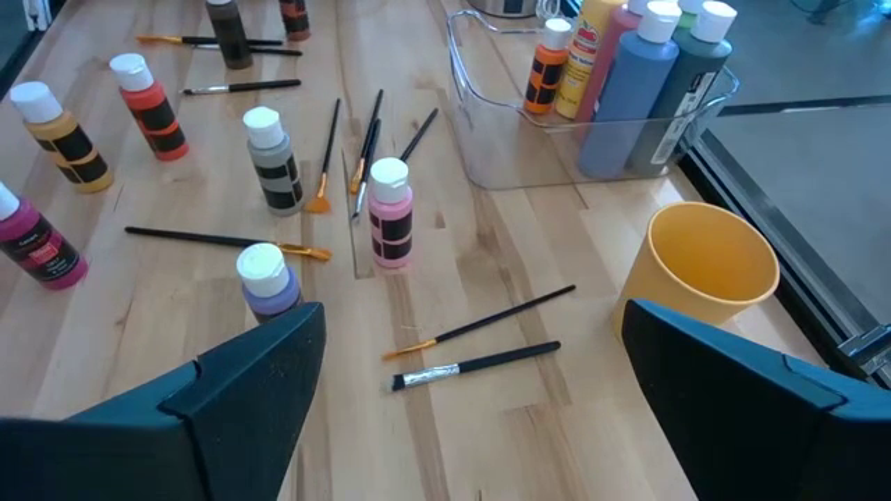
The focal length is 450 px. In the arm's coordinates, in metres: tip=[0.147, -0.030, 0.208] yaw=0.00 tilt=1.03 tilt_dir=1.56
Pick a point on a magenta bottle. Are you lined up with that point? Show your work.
Magenta bottle: at (25, 228)
Spot straight below the gripper: (452, 496)
Offset right in the picture ≈ -0.299 m
Offset up in the picture ≈ 0.151 m
Picture right, in the arm's axes = (cos(yaw), sin(yaw)) = (cos(0.00), sin(0.00)) = (1.000, 0.000)
Picture up, in the arm's axes = (-sin(yaw), cos(yaw)) = (0.000, 1.000)
Move = offset right × picture right + offset up × picture up = -0.299 × (1.000, 0.000) + 0.151 × (0.000, 1.000) = (-0.299, 0.151) m
New position = tip + move = (0.147, -0.030) + (-0.299, 0.151) = (-0.152, 0.121) m
Distance to move = √((-0.299)² + 0.151²) = 0.335 m
Lined up (within 0.02 m)? 0.335 ≥ 0.02, so no
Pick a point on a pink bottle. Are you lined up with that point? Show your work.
Pink bottle: at (390, 210)
Spot straight below the gripper: (452, 496)
Offset right in the picture ≈ -0.046 m
Offset up in the picture ≈ 0.174 m
Picture right, in the arm's axes = (cos(yaw), sin(yaw)) = (cos(0.00), sin(0.00)) = (1.000, 0.000)
Picture up, in the arm's axes = (-sin(yaw), cos(yaw)) = (0.000, 1.000)
Move = offset right × picture right + offset up × picture up = -0.046 × (1.000, 0.000) + 0.174 × (0.000, 1.000) = (-0.046, 0.174) m
New position = tip + move = (0.147, -0.030) + (-0.046, 0.174) = (0.101, 0.144) m
Distance to move = √((-0.046)² + 0.174²) = 0.180 m
Lined up (within 0.02 m)? 0.180 ≥ 0.02, so no
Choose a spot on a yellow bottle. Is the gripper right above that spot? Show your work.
Yellow bottle: at (59, 135)
Spot straight below the gripper: (452, 496)
Offset right in the picture ≈ -0.328 m
Offset up in the picture ≈ 0.252 m
Picture right, in the arm's axes = (cos(yaw), sin(yaw)) = (cos(0.00), sin(0.00)) = (1.000, 0.000)
Picture up, in the arm's axes = (-sin(yaw), cos(yaw)) = (0.000, 1.000)
Move = offset right × picture right + offset up × picture up = -0.328 × (1.000, 0.000) + 0.252 × (0.000, 1.000) = (-0.328, 0.252) m
New position = tip + move = (0.147, -0.030) + (-0.328, 0.252) = (-0.181, 0.222) m
Distance to move = √((-0.328)² + 0.252²) = 0.414 m
Lined up (within 0.02 m)? 0.414 ≥ 0.02, so no
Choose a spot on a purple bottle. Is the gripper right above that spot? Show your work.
Purple bottle: at (267, 279)
Spot straight below the gripper: (452, 496)
Offset right in the picture ≈ -0.110 m
Offset up in the picture ≈ 0.096 m
Picture right, in the arm's axes = (cos(yaw), sin(yaw)) = (cos(0.00), sin(0.00)) = (1.000, 0.000)
Picture up, in the arm's axes = (-sin(yaw), cos(yaw)) = (0.000, 1.000)
Move = offset right × picture right + offset up × picture up = -0.110 × (1.000, 0.000) + 0.096 × (0.000, 1.000) = (-0.110, 0.096) m
New position = tip + move = (0.147, -0.030) + (-0.110, 0.096) = (0.037, 0.066) m
Distance to move = √((-0.110)² + 0.096²) = 0.146 m
Lined up (within 0.02 m)? 0.146 ≥ 0.02, so no
